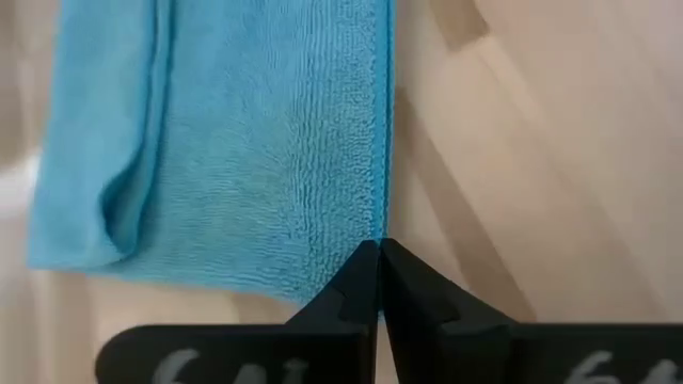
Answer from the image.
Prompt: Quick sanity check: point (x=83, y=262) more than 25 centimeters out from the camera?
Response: No

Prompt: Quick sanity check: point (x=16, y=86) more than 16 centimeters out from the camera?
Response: Yes

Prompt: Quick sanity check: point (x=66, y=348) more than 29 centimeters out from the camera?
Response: No

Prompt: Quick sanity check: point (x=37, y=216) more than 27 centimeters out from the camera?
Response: No

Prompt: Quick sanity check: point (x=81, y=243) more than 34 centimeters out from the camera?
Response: No

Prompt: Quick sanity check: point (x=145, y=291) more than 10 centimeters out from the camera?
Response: Yes

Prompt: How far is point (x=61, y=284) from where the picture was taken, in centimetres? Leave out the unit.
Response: 18.2

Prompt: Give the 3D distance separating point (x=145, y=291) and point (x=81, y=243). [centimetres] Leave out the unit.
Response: 4.1

